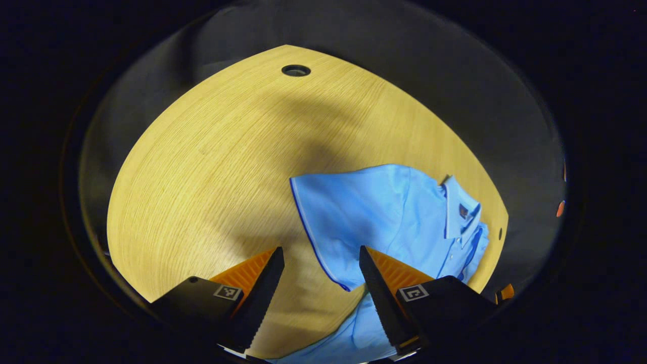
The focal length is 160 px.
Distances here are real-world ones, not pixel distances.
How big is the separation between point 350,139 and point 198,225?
219 mm

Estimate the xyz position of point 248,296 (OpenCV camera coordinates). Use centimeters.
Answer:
(-4.3, 7.4, 6.5)

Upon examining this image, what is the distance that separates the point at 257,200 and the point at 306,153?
0.269 ft

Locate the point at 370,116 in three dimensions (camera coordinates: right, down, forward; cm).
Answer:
(7.5, -12.3, 22.6)

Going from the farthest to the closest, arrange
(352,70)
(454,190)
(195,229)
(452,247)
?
1. (352,70)
2. (454,190)
3. (452,247)
4. (195,229)

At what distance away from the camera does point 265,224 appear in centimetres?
15.3

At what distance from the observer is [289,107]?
195 mm

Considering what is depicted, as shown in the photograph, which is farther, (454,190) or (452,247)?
(454,190)

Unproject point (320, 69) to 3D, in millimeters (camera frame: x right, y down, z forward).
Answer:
(-5, -256, 239)

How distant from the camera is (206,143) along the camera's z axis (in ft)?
0.51

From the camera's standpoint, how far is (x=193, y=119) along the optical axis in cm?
15.6

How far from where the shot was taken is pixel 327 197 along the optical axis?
0.565ft

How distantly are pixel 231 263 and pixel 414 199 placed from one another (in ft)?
0.79

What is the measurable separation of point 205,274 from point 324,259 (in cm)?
14.1

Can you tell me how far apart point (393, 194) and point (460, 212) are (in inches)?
6.82

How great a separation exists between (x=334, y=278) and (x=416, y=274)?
95 mm

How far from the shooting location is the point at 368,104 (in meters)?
0.23

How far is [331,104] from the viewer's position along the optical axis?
0.702ft

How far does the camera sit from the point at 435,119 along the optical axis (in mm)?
282

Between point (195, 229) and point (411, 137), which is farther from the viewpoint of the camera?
point (411, 137)

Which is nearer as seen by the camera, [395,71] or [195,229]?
[195,229]

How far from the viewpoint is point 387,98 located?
10.02 inches

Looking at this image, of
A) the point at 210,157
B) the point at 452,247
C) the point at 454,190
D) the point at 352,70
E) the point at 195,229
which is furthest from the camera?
the point at 352,70
